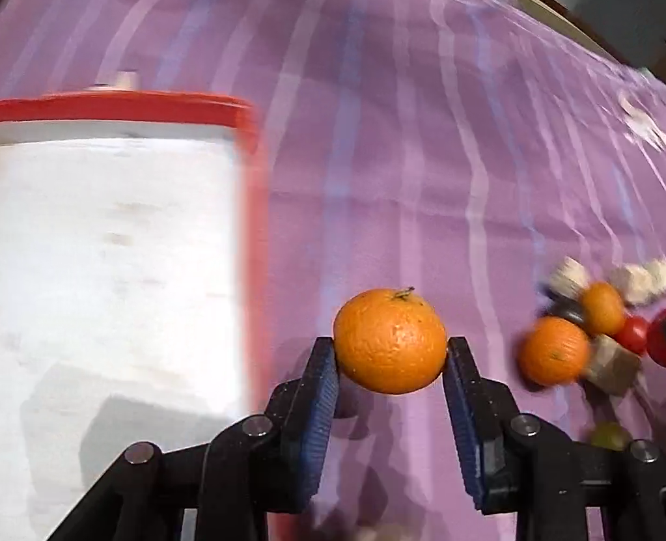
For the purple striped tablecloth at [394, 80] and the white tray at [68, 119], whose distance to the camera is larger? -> The purple striped tablecloth is further away.
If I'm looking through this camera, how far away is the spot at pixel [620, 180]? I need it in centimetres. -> Looks like 29.4 cm.
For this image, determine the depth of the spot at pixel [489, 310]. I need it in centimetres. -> The camera is 20.3 cm from the spot at pixel [489, 310].
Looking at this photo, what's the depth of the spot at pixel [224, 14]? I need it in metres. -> It's 0.246 m away.
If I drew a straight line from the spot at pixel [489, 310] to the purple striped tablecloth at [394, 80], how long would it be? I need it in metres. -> It comes to 0.185 m.
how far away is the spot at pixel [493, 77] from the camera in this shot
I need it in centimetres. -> It's 31.6 cm away.
